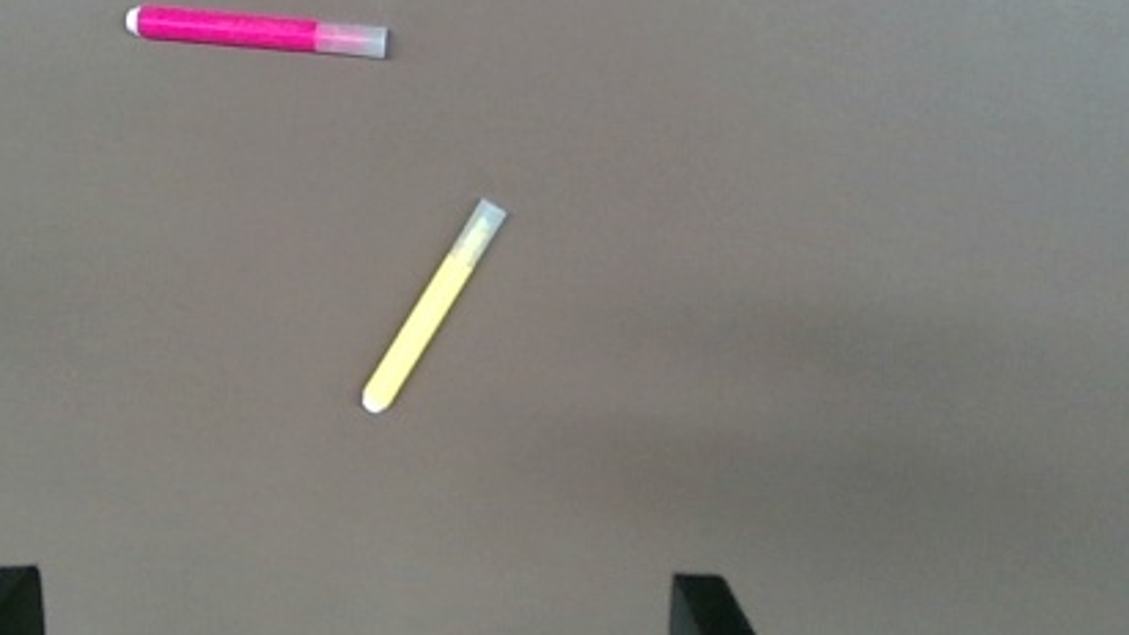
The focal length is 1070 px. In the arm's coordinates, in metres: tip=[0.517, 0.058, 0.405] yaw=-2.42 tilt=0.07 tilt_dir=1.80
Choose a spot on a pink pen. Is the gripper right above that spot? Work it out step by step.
Pink pen: at (152, 20)
Where the gripper would land: (435, 185)
Offset right in the picture ≈ -0.145 m
Offset up in the picture ≈ 0.089 m
Picture right, in the arm's axes = (cos(yaw), sin(yaw)) = (cos(-2.42), sin(-2.42)) = (-0.751, -0.661)
Picture up, in the arm's axes = (-sin(yaw), cos(yaw)) = (0.661, -0.751)
Move = offset right * picture right + offset up * picture up = -0.145 * (-0.751, -0.661) + 0.089 * (0.661, -0.751) = (0.168, 0.029) m
Target = tip + move = (0.517, 0.058) + (0.168, 0.029) = (0.685, 0.087) m
Distance to move = sqrt(0.168^2 + 0.029^2) = 0.170 m
Lined up (within 0.02 m)? 0.170 >= 0.02, so no
